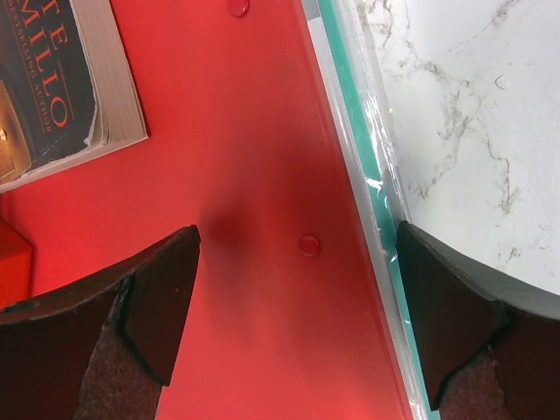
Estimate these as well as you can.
1. To narrow the gap between the red folder and the book by nudging only the book, which side of the book do you touch, right or left, in the camera's view?
left
2. During a right-to-left gripper sweep in the camera's view, is the book reached after or before the gripper's present spot?
after
